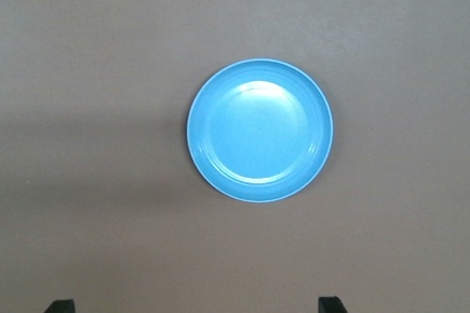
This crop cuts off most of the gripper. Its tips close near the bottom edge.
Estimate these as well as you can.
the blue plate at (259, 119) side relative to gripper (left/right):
right
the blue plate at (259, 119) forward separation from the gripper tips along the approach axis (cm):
41.6
